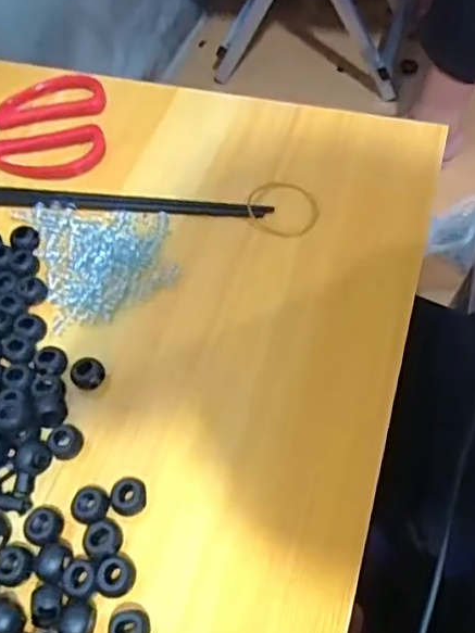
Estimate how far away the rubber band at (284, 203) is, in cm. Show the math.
Edge pixels: (247, 204), (318, 204)
True size ~ 4.6 cm
Size in the image = 318 - 247 = 71 px
Focal length ~ 640 px
Depth = focal length * true size / size in the image = 640 * 4.6 / 71 = 41.5 cm
